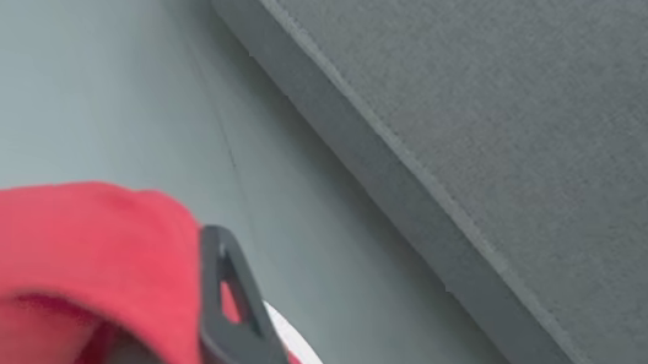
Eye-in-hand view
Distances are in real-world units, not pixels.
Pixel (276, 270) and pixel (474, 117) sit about 18.7 cm from each other.
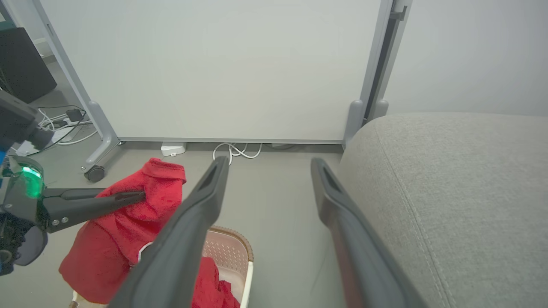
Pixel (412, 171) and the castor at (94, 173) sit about 96.1 cm from each other.
